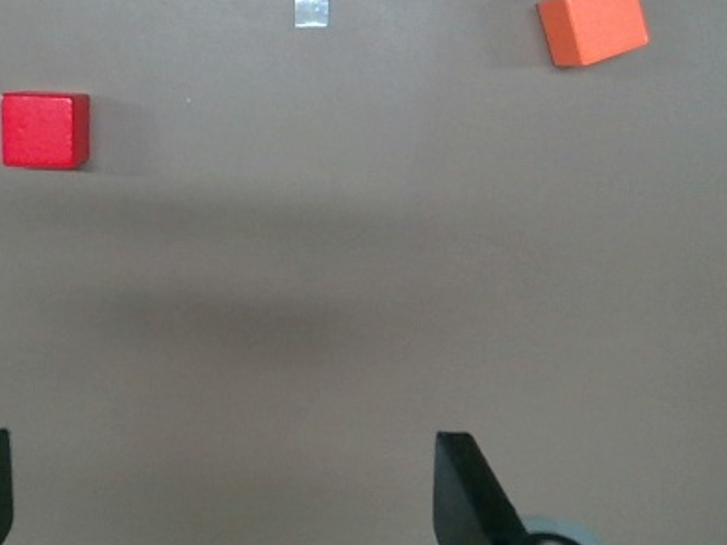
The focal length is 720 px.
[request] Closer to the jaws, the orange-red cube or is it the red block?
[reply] The red block
